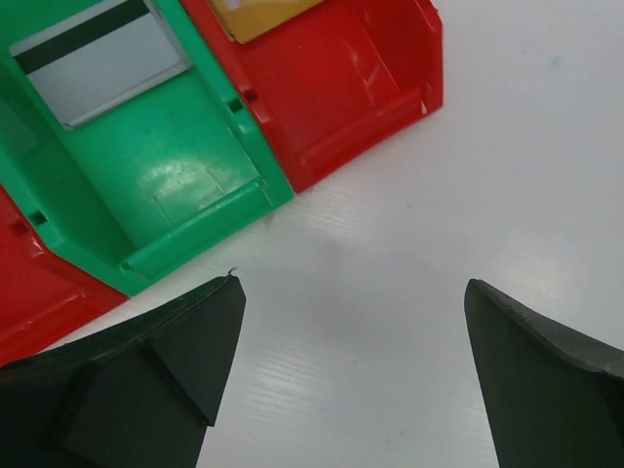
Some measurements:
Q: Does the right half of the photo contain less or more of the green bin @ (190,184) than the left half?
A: Less.
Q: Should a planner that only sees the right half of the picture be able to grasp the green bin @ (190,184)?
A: No.
